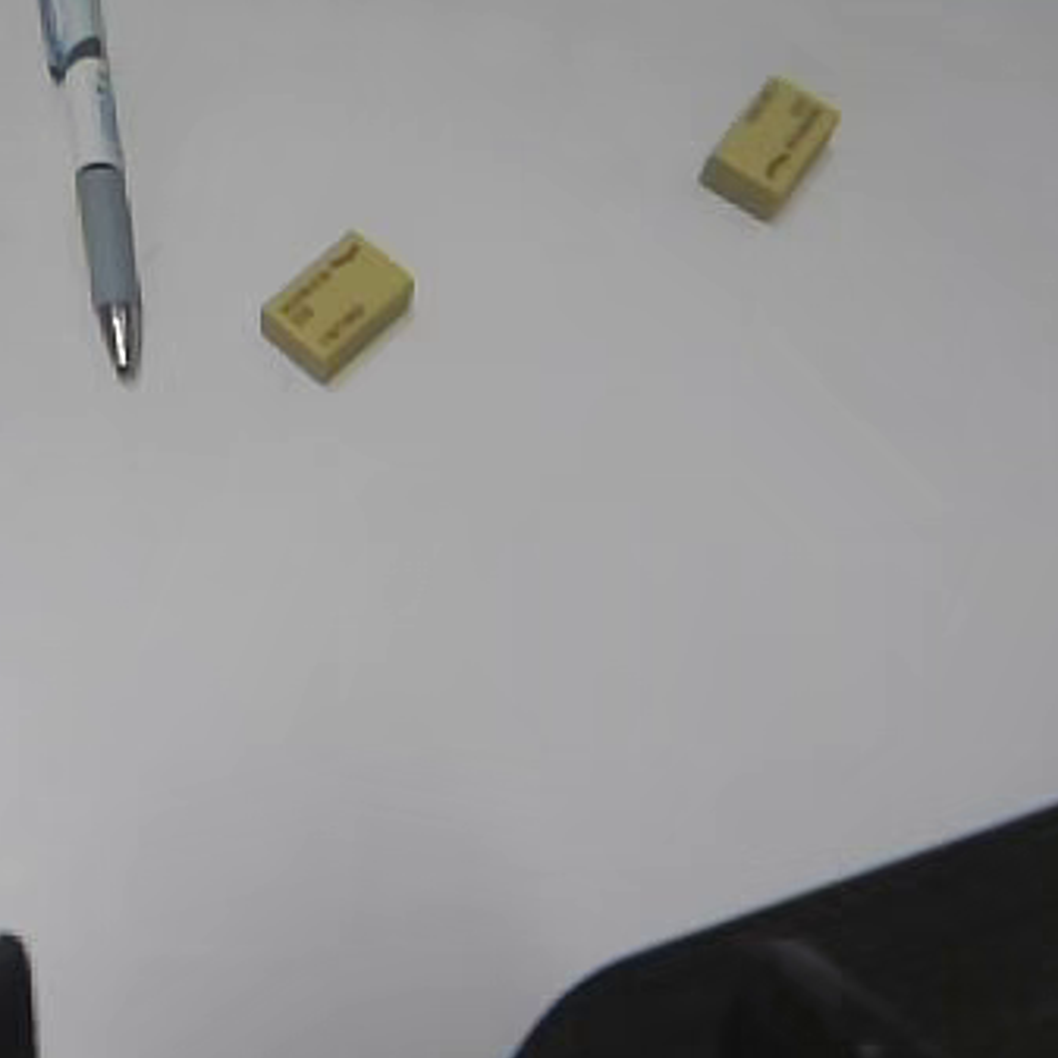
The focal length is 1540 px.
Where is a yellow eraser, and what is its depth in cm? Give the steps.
Pixel: (343, 302)
Opposite edges: (287, 353), (388, 258)
Apparent size = √((388 - 287)² + (353 - 258)²) = 139 px
True size ≈ 3.3 cm
Distance = focal length × true size / apparent size = 1540 × 3.3 / 139 = 36.6 cm
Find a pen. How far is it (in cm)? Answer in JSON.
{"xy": [70, 58], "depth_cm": 39.1}
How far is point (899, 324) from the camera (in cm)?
38.1
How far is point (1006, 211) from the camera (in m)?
0.396
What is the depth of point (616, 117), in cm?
40.2
